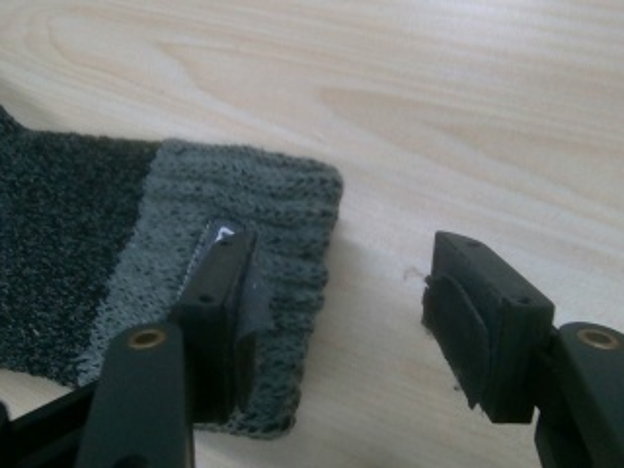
I want to know how far point x=24, y=353 is from the camera. Answer in a sentence.
=> In camera coordinates, point x=24, y=353 has a depth of 11.7 centimetres.
Going by depth from the camera, is point x=225, y=131 the nearer one relative to point x=613, y=112?
=> No
Tell me how far into the scene point x=535, y=186 sits, measured from the camera. Answer in a sentence.
=> From the lens, point x=535, y=186 is about 14.4 centimetres away.
If I'm looking through this camera, how far away is point x=511, y=104? Answer in a sentence.
=> Along the camera's viewing axis, point x=511, y=104 is 15.3 centimetres out.
From the camera, how far is point x=441, y=215? Answer in a sentence.
=> Point x=441, y=215 is at a depth of 14.8 centimetres.
